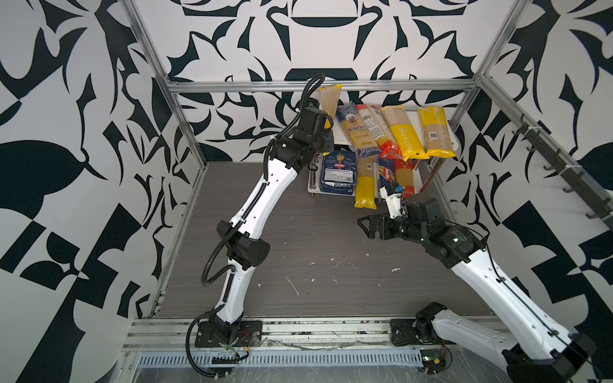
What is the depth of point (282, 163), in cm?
54.1
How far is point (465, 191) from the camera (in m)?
1.019
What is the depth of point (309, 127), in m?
0.564
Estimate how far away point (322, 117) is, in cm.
57.9
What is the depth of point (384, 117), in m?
0.888
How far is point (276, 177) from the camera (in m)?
0.534
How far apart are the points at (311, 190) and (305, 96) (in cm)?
53.6
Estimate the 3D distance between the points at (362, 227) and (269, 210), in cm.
28.8
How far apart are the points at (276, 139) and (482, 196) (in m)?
0.833
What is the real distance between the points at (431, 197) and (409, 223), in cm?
9.7
